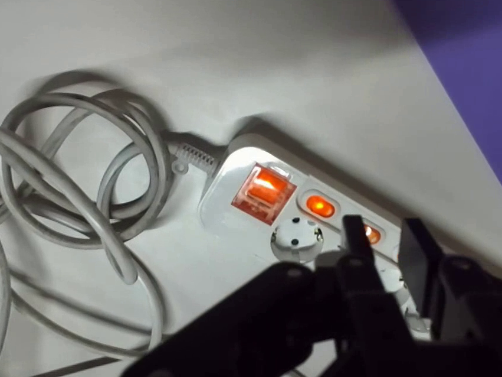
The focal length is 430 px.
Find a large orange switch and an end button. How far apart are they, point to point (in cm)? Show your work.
Large orange switch: pixel (265, 189), depth ≈ 29.3 cm
End button: pixel (321, 205), depth ≈ 30.3 cm
Difference across the image ≈ 3.9 cm
Depth difference = 30.3 - 29.3 = 1.0 cm
Total distance = sqrt(difference across the image^2 + depth difference^2) = sqrt(3.9^2 + 1.0^2) = 4.0 cm
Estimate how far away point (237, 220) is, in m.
0.299
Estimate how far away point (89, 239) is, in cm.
32.9
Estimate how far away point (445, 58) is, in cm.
31.4
